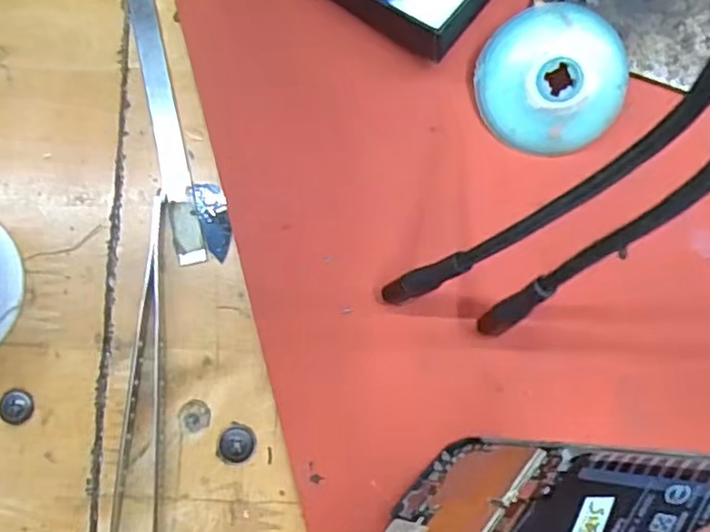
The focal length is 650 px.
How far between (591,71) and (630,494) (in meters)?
0.121

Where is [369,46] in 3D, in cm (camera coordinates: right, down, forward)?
(0.5, -7.1, 21.0)

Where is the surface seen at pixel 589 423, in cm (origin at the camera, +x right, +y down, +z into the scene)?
(7.0, 4.7, 20.3)

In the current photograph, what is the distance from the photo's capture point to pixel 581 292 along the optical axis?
208 millimetres

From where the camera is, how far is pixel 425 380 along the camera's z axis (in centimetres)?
20.1

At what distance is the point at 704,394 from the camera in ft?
0.669

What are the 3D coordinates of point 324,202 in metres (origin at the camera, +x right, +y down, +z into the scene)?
(-0.010, -0.020, 0.203)

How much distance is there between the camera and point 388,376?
20.1 cm

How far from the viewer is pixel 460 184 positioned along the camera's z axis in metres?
0.206

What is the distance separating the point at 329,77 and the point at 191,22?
2.00 inches

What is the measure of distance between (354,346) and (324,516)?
5.1 cm

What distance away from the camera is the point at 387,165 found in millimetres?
205

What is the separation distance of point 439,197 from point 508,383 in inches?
2.39

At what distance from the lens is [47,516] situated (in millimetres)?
200

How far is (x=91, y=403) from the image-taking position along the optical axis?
204 mm

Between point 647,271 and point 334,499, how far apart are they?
0.391 ft

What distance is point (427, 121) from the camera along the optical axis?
0.209 metres

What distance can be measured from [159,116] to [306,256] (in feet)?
0.222
